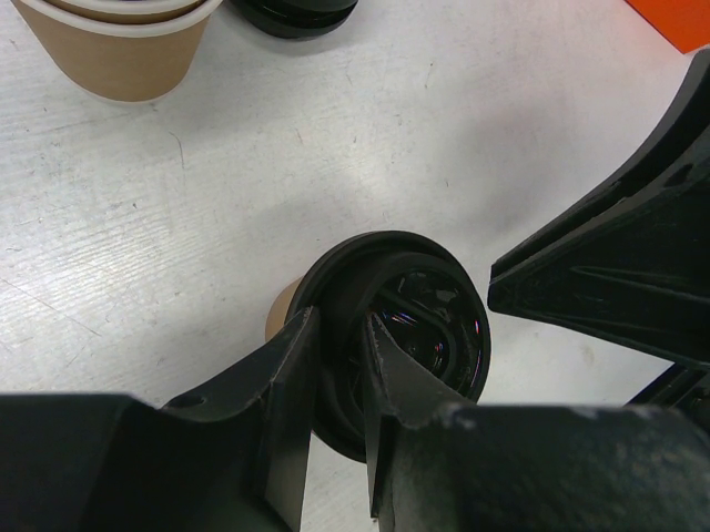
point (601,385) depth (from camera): 34.8 cm
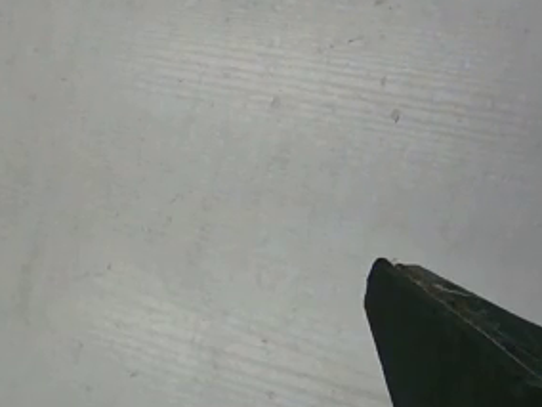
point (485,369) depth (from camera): 10.6 cm
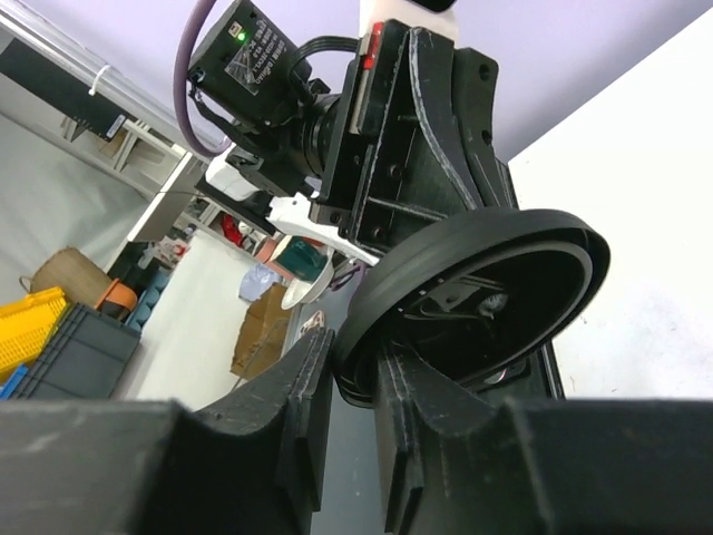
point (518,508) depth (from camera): 3.8 cm
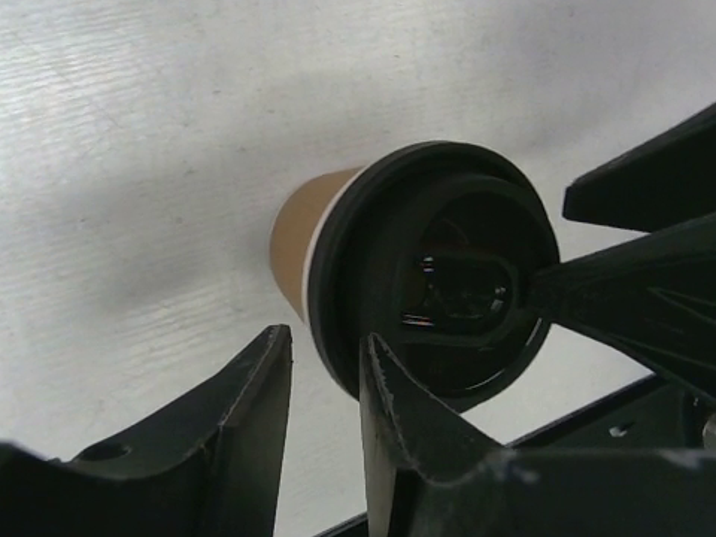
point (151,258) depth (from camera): 24.0 cm
